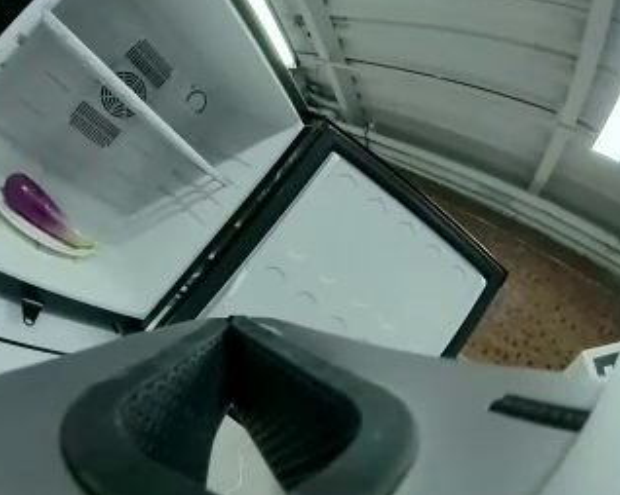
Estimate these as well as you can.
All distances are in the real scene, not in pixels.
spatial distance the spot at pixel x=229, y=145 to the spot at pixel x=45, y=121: 32.0cm.
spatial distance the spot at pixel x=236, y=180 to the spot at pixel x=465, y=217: 294.7cm.
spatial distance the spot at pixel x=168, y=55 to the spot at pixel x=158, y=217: 29.8cm.
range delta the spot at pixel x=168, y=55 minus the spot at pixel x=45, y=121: 8.6cm.
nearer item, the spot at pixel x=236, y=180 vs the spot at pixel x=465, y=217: The spot at pixel x=236, y=180.
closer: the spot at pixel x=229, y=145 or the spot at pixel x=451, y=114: The spot at pixel x=229, y=145.
